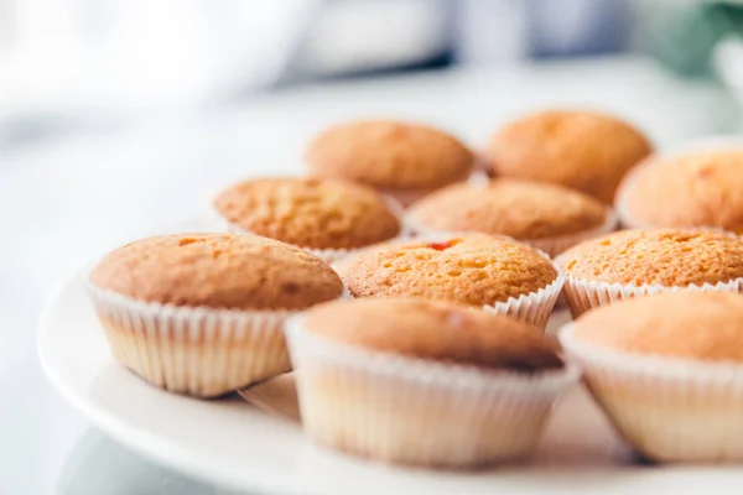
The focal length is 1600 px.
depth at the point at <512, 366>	0.385 meters
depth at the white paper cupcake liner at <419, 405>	0.383 meters
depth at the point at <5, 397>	0.502 meters
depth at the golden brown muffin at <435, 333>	0.386 meters
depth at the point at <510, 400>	0.384 meters
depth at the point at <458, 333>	0.387 meters
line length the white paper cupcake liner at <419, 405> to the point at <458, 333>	0.020 meters
